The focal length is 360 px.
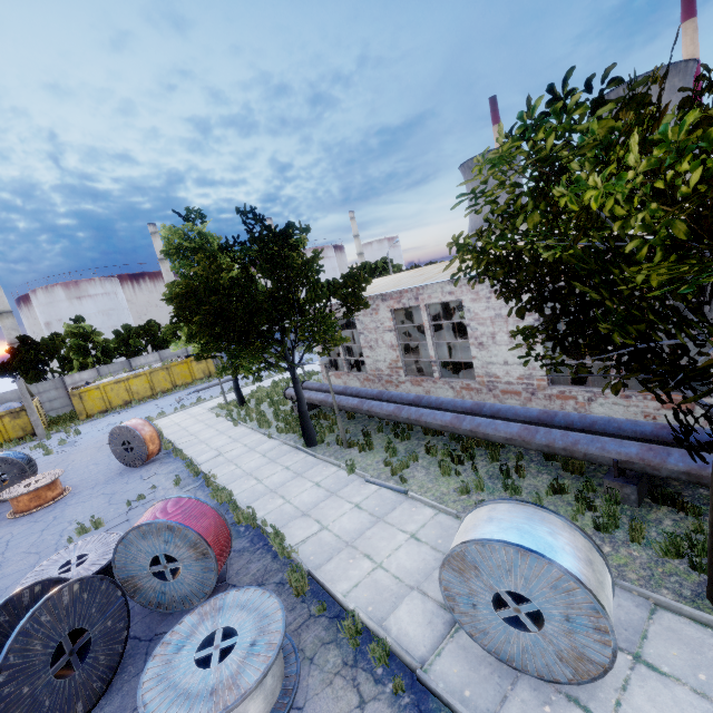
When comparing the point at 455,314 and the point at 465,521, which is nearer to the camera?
the point at 465,521

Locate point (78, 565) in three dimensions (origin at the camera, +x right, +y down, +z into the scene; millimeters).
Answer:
(-6700, 5035, 8594)

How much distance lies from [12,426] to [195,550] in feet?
102

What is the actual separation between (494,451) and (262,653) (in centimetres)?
726

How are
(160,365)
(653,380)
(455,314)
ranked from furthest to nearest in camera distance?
(160,365), (455,314), (653,380)

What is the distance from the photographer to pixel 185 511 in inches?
286

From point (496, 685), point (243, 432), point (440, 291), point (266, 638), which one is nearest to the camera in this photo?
point (496, 685)

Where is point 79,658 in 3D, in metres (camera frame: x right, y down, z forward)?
(-4.50, 4.91, 5.79)

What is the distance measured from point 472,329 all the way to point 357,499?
23.1 ft

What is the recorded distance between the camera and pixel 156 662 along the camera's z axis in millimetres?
5258

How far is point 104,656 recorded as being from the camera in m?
6.02

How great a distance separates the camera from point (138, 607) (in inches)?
301

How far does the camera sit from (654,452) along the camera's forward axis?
6711 millimetres

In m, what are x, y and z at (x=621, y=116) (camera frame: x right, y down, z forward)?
(1.97, -1.79, 2.66)

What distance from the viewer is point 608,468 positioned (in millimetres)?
8047

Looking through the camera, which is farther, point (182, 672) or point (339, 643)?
point (339, 643)

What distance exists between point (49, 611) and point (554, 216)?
894 cm

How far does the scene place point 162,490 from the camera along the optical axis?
13094 millimetres

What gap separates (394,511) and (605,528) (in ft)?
14.2

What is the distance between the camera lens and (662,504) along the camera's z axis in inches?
278

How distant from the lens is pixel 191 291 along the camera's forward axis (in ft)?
36.4

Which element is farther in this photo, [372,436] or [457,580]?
[372,436]

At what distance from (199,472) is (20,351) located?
114 ft
